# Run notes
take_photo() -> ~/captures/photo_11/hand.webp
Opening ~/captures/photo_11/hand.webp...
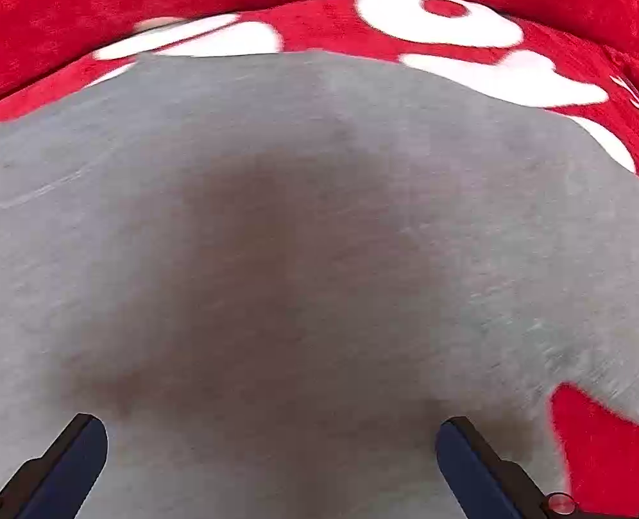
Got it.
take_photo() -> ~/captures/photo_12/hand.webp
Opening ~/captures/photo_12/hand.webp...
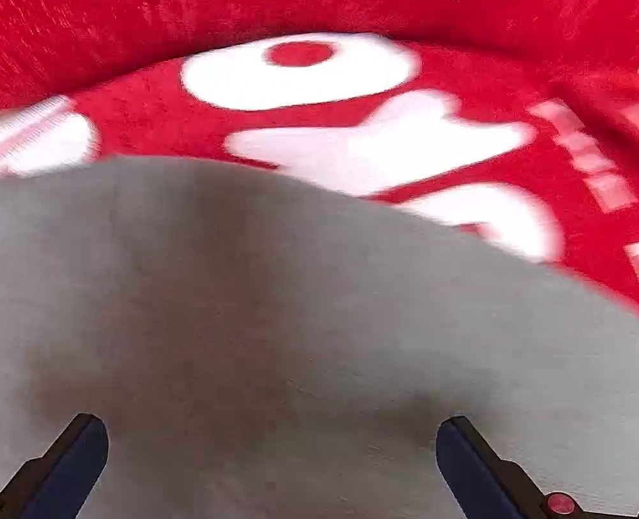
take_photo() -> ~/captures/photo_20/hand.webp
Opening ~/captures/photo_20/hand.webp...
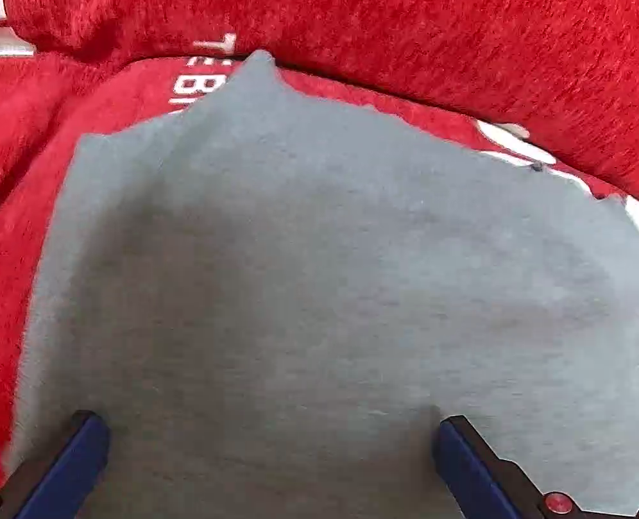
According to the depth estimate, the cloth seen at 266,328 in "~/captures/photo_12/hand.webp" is 132 mm from the camera.
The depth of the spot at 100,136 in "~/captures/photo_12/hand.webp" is 181 mm.
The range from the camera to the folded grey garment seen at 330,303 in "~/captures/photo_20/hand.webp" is 144 mm.
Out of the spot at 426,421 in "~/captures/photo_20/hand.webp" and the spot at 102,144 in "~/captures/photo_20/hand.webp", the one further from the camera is the spot at 102,144 in "~/captures/photo_20/hand.webp".
